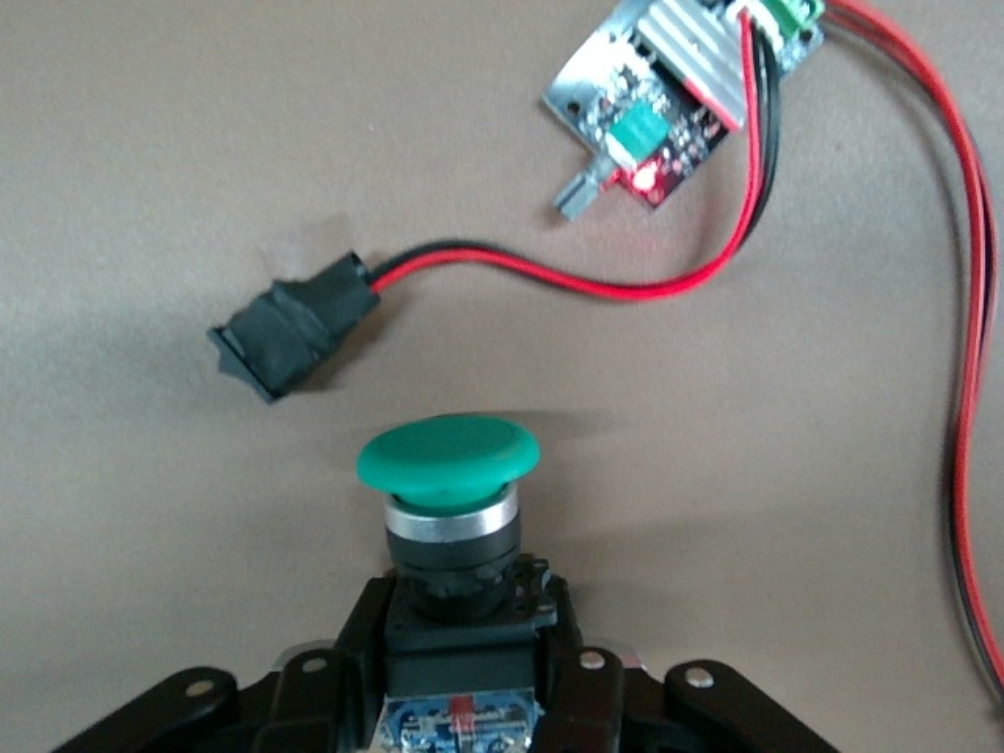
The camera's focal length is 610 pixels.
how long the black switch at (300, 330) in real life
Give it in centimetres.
3.8
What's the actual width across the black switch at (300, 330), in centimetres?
2.0
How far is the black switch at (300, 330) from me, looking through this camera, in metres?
0.134
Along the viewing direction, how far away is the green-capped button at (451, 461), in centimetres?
12.2
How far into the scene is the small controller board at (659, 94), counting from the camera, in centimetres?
12.5
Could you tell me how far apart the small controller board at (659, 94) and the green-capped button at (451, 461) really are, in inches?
3.4
